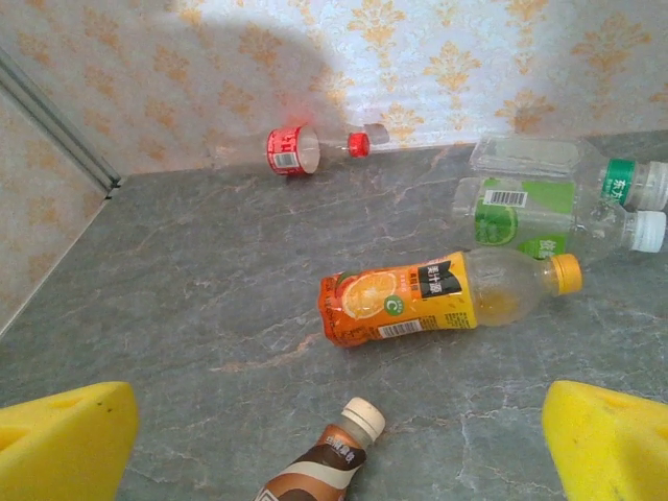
If the robot picked up the orange juice bottle at (487, 286), it would carry it to the brown Nescafe bottle at (320, 474) by moving it to the left in the frame.
best vertical move in the frame to get closer to the brown Nescafe bottle at (320, 474): down
The answer for where the orange juice bottle at (487, 286) is vertically in the image relative to the brown Nescafe bottle at (320, 474) is up.
